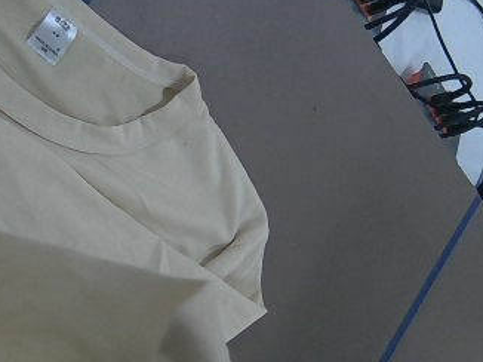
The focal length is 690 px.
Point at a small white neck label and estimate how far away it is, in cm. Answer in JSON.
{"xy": [52, 39], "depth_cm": 38.9}
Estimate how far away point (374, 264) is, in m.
0.57
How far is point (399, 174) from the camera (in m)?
0.58
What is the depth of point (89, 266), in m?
0.21
